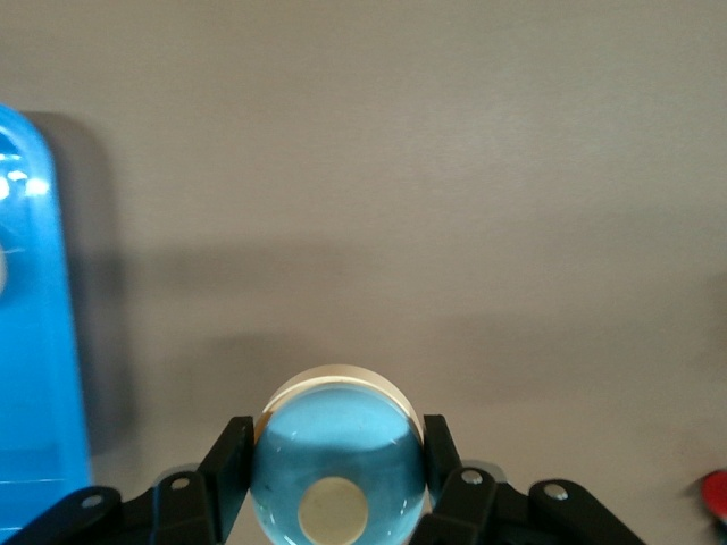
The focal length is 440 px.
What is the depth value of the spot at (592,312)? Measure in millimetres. 294 mm
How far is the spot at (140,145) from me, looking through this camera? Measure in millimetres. 265 mm
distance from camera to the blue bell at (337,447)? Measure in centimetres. 13.1 cm
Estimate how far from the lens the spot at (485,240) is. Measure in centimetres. 28.3 cm
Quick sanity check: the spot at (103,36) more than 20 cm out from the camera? yes
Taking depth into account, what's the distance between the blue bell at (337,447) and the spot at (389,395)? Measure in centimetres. 2.6 cm
